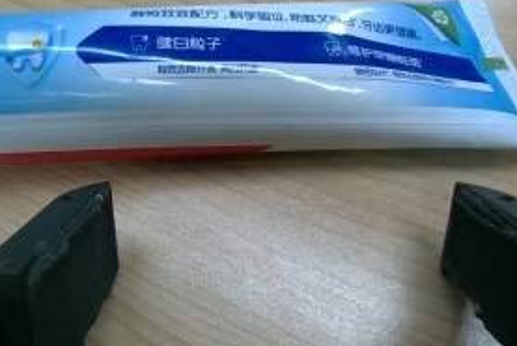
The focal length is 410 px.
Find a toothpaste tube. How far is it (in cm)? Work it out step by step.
Location: (223, 79)
Opposite edges: (199, 6), (204, 152)
Size in the image = √((204 - 199)² + (152 - 6)²) = 146 px
Real size ≈ 3.8 cm
Distance from the camera = focal length · real size / size in the image = 410 · 3.8 / 146 = 10.7 cm
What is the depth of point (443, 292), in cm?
10.0
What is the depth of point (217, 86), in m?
0.10
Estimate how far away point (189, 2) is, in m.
0.15
